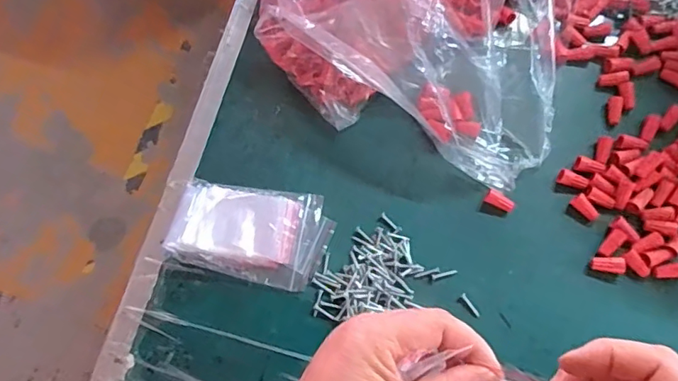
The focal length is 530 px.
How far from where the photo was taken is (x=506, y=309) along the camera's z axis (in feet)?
1.299

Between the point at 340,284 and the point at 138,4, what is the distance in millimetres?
1278

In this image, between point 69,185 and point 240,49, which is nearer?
point 240,49

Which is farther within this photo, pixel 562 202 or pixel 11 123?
pixel 11 123

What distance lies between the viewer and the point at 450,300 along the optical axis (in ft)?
1.312

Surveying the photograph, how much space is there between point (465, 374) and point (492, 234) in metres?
0.176

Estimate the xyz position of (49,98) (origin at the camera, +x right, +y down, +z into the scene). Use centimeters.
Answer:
(-74.4, -23.8, 136.9)

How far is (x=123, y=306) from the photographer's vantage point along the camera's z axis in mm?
411

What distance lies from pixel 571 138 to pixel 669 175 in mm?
76

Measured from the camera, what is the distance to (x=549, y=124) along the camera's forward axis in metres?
0.443

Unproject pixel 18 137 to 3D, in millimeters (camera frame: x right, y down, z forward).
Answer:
(-786, -132, 1305)

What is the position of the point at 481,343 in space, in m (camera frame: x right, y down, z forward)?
(0.072, 0.077, 0.269)

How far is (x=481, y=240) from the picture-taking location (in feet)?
1.369

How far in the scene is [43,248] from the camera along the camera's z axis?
1.213 metres

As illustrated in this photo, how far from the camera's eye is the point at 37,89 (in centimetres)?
137.3

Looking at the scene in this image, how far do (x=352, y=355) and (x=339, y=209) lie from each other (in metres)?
0.185

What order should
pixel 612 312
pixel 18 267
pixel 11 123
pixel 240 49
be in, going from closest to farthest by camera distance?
pixel 612 312
pixel 240 49
pixel 18 267
pixel 11 123

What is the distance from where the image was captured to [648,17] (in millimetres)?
467

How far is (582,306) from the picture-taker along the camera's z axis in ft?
1.302

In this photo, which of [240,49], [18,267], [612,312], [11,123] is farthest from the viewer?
[11,123]

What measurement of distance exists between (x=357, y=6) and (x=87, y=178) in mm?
1030

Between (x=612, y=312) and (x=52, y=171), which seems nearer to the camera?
(x=612, y=312)

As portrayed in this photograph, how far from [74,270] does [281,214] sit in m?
0.976
